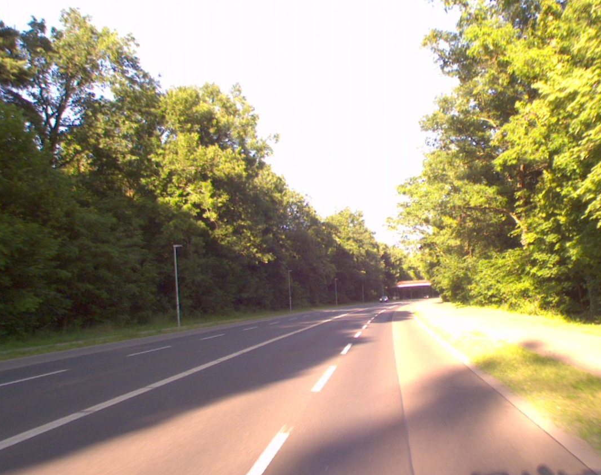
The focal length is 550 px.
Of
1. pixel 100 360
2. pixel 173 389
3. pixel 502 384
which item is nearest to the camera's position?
pixel 502 384

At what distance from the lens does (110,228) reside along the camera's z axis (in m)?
39.5

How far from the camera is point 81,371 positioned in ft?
41.4

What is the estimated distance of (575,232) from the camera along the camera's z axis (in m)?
23.6

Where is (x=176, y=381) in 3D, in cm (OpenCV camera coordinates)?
(-229, 273, 1057)

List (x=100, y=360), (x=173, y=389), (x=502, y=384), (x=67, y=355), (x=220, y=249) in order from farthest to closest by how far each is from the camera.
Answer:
1. (x=220, y=249)
2. (x=67, y=355)
3. (x=100, y=360)
4. (x=173, y=389)
5. (x=502, y=384)

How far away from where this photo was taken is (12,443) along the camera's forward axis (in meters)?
6.21

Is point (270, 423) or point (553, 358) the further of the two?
point (553, 358)

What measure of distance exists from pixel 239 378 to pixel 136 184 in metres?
39.3

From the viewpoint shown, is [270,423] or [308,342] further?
[308,342]

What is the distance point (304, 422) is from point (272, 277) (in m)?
66.9

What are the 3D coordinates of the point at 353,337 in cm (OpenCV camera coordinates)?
(214, 382, 2057)

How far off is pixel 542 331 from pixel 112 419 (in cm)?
1728

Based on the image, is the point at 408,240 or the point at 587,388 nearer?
the point at 587,388

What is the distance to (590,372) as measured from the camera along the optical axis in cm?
911

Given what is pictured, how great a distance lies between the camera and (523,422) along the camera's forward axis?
6.16 meters

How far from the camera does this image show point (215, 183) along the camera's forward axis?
52443 mm

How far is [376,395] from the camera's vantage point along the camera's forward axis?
812 cm

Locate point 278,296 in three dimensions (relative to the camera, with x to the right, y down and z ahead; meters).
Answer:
(-2.50, 7.75, 71.58)

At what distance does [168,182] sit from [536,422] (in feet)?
143

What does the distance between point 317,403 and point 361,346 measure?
9422mm

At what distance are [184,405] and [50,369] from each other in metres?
6.56

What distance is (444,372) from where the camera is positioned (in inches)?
418
